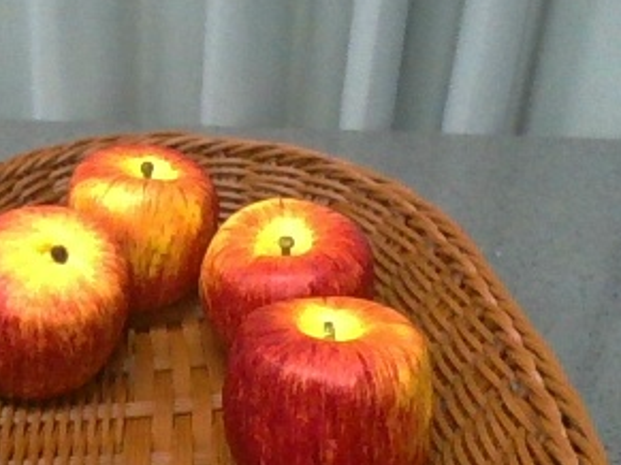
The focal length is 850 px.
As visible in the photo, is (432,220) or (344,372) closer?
(344,372)

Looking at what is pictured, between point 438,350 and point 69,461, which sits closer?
point 69,461

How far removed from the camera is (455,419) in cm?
29.6

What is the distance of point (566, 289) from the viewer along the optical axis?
473 mm

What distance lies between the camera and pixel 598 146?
0.690 metres

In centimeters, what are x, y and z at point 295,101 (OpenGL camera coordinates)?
(-1.4, 10.6, -70.7)

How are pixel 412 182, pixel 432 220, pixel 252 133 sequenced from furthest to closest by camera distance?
1. pixel 252 133
2. pixel 412 182
3. pixel 432 220

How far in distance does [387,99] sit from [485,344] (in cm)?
40.8

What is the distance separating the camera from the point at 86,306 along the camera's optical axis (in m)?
0.298

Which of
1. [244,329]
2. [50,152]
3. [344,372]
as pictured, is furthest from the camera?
[50,152]

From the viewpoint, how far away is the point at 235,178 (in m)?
0.436

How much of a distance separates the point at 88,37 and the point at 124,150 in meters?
0.299

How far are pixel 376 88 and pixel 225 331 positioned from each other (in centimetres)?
38.4

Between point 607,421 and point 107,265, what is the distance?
0.712ft

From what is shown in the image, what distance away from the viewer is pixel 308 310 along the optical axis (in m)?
0.282

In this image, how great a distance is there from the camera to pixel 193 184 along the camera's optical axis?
0.368 meters

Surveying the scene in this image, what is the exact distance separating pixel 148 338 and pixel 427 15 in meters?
0.409

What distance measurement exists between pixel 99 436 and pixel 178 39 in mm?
427

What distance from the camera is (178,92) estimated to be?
0.687m

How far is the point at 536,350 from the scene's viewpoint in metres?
0.286

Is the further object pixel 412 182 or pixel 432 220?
pixel 412 182

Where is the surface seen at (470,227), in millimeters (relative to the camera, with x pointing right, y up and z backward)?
(94, 2, -537)

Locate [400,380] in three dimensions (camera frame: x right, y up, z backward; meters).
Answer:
(0.026, -0.044, -0.258)
